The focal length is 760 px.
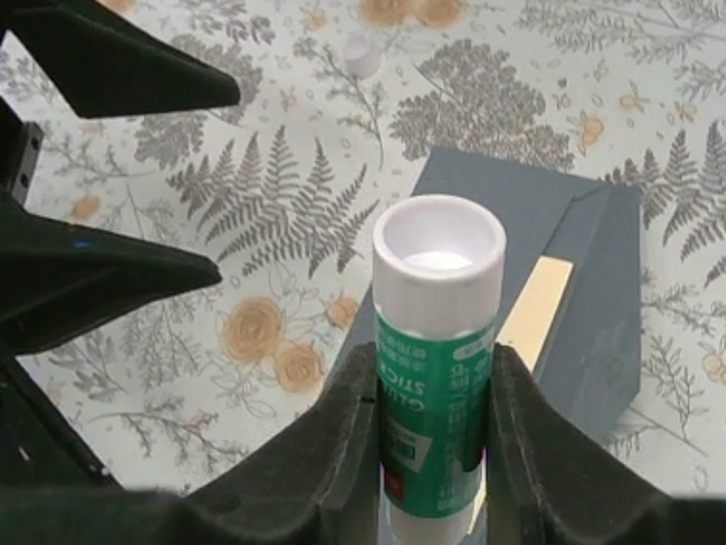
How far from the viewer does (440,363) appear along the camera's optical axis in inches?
4.55

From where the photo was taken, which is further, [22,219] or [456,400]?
[22,219]

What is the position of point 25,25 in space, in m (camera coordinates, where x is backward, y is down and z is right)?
(-0.309, -0.097, -0.131)

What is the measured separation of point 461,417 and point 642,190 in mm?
305

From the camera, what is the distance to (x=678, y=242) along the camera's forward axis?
37.2 centimetres

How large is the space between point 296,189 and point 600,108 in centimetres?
19.0

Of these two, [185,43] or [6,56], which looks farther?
[6,56]

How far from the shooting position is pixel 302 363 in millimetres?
428

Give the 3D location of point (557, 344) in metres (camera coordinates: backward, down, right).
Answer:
(-0.372, 0.036, 0.098)

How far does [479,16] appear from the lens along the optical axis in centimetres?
47.7

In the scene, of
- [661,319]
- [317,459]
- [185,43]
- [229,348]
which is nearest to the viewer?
[317,459]

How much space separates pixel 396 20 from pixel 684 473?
33.5 cm

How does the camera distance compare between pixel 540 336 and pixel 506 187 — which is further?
pixel 506 187

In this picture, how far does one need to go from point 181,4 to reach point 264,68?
111mm

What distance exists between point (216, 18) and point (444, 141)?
0.738 feet

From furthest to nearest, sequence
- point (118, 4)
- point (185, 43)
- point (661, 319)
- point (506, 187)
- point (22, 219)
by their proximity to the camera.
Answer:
point (118, 4)
point (185, 43)
point (506, 187)
point (661, 319)
point (22, 219)

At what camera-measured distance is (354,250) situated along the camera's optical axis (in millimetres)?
444

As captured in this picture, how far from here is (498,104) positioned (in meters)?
0.445

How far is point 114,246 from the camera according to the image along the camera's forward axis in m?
0.267

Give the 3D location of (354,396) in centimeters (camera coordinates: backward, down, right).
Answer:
(-11.7, 1.9, -0.1)

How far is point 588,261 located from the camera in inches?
15.11

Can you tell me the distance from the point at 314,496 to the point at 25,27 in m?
0.289

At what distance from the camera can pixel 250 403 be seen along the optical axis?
432 millimetres
